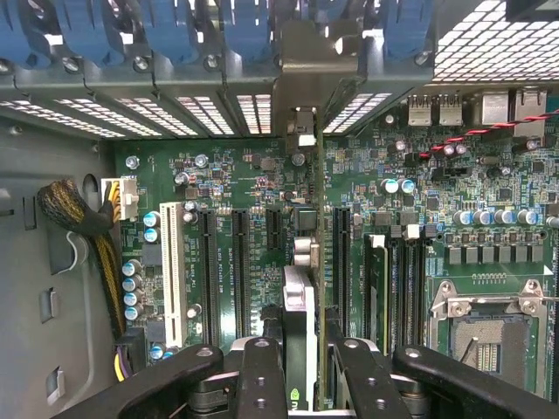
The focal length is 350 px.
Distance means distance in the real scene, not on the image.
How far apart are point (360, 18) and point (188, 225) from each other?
0.499 feet

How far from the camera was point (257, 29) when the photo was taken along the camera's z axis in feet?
0.287

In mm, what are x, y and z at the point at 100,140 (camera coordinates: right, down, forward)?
(-103, -42, 199)

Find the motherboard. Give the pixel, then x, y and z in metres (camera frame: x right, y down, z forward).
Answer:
[253, 175], at (-0.015, -0.024, 0.210)

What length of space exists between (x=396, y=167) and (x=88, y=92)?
16.9cm

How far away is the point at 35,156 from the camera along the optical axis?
0.481 feet

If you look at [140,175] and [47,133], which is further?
[140,175]

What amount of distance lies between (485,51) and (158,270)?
200 mm

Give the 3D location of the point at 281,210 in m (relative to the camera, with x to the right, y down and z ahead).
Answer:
(0.002, -0.002, 0.211)

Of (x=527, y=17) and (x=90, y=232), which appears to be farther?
(x=90, y=232)

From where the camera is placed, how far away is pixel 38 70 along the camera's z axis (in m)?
0.098

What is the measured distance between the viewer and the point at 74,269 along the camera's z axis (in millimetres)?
175

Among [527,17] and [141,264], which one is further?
[141,264]

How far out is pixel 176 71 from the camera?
99 mm

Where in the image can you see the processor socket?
(489, 335)

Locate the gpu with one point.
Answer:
(298, 302)

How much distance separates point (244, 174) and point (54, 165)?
9.8cm

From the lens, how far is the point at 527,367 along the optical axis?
0.725 feet

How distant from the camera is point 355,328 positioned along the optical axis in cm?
21.6

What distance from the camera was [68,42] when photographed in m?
0.086
